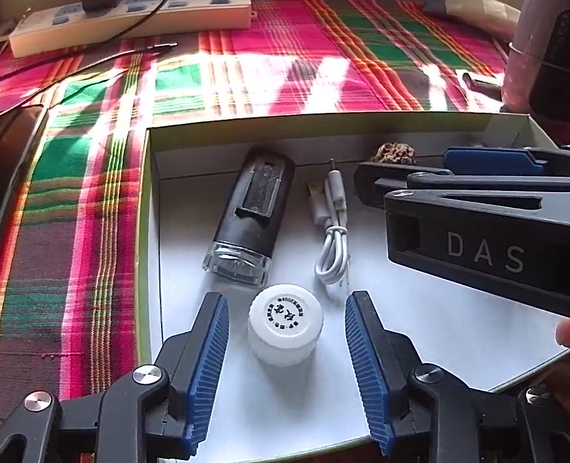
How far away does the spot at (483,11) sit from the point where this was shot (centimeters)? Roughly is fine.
Maybe 37 cm.

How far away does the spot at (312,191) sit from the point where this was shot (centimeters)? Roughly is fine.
Maybe 19 cm.

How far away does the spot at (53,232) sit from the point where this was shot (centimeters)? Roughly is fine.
Maybe 17 cm.

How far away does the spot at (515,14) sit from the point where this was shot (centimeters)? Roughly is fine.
Maybe 36 cm.

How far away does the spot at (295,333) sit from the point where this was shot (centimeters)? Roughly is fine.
Maybe 13 cm.

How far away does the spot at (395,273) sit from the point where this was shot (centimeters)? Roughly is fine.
Maybe 17 cm.

